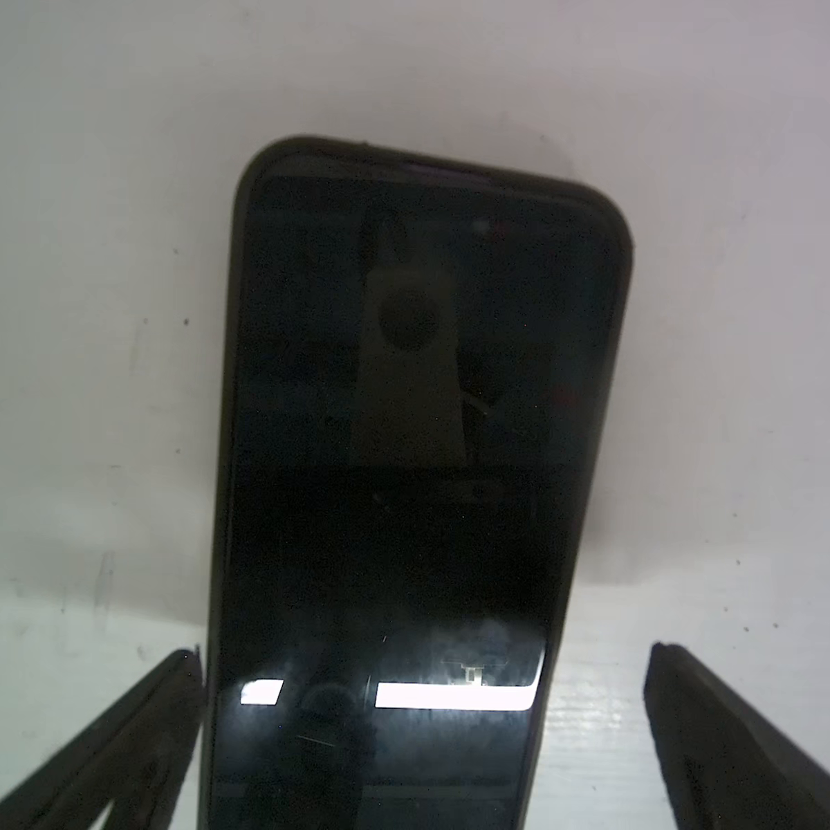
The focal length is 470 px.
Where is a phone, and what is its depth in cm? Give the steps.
Position in the image: (436, 537)
Edges: (218, 480), (585, 507)
Span in the image = sqrt((585 - 218)^2 + (507 - 480)^2) = 368 px
Actual span: about 7.5 cm
Distance = focal length * actual span / span in the image = 470 * 7.5 / 368 = 9.6 cm
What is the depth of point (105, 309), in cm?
9.6
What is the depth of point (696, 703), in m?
0.08
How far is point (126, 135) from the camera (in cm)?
9.1
